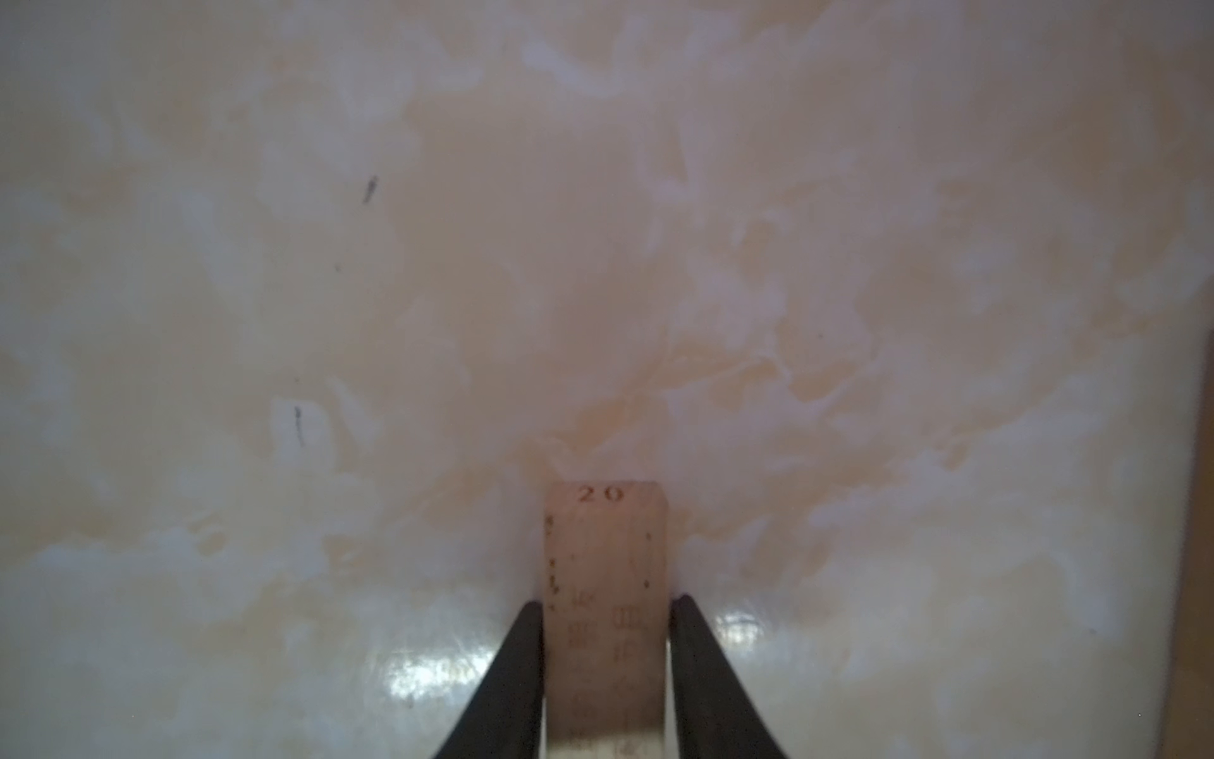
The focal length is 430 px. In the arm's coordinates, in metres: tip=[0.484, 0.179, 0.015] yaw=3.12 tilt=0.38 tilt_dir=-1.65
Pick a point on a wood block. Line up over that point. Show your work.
Wood block: pixel (608, 539)
Going straight down, the gripper lands at: (604, 623)
Error right in the picture ≈ 0.000 m
Error up in the picture ≈ 0.024 m
Picture right, in the arm's axes = (cos(yaw), sin(yaw)) = (cos(3.12), sin(3.12)) = (-1.000, 0.022)
Picture up, in the arm's axes = (-sin(yaw), cos(yaw)) = (-0.022, -1.000)
Move = error right · picture right + error up · picture up = 0.000 · (-1.000, 0.022) + 0.024 · (-0.022, -1.000) = (-0.001, -0.024) m
Target = tip + move = (0.484, 0.179) + (-0.001, -0.024) = (0.483, 0.155) m
Length of the move = √((-0.001)² + (-0.024)²) = 0.024 m
Lined up before moving (within 0.02 m)? 0.024 ≥ 0.02, so no
